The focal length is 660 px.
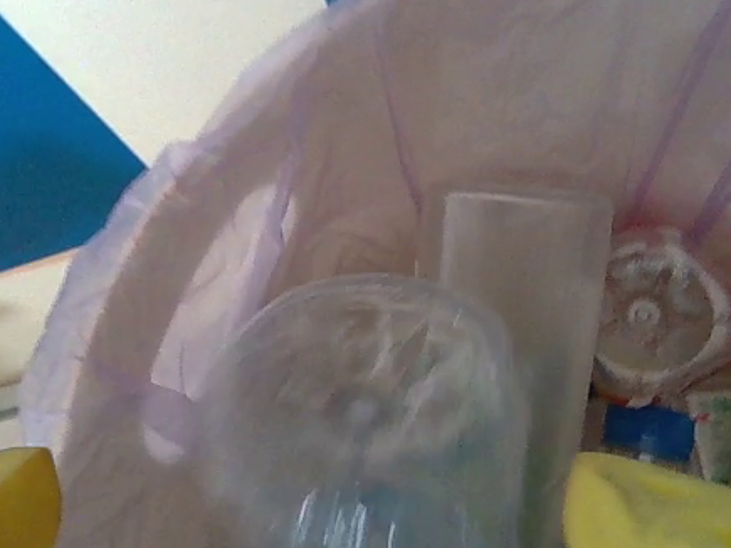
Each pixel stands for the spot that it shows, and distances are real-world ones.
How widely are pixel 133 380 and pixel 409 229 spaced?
122 mm

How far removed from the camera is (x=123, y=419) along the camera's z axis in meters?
0.158

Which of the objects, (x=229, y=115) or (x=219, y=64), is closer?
(x=229, y=115)

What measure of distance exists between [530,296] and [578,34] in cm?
8.1

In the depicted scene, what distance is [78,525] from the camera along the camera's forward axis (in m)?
0.141

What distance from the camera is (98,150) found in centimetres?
32.4

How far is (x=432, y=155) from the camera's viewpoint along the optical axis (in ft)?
0.744

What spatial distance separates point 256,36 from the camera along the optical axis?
27.9cm

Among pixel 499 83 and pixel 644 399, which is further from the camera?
pixel 644 399

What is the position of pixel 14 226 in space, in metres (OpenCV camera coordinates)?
(-0.205, -0.028, 0.367)

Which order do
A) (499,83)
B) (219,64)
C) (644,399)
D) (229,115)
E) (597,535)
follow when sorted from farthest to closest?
(219,64) → (644,399) → (499,83) → (229,115) → (597,535)

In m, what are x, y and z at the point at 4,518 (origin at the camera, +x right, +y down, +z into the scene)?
(-0.043, 0.029, 0.076)

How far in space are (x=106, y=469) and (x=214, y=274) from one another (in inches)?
2.29

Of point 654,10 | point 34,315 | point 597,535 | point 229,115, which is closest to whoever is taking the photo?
point 597,535

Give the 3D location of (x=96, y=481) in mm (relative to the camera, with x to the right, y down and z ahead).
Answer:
(-62, 48, 148)

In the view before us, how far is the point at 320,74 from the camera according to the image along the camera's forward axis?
17.7 cm

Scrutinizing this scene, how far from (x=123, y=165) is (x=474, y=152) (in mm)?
196

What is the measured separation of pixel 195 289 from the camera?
0.584ft

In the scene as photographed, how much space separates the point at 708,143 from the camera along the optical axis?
22.8 centimetres

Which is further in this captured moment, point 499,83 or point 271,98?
point 499,83

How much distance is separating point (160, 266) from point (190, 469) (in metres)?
0.058

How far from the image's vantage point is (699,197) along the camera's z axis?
25.2cm

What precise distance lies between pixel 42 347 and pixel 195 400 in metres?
0.048
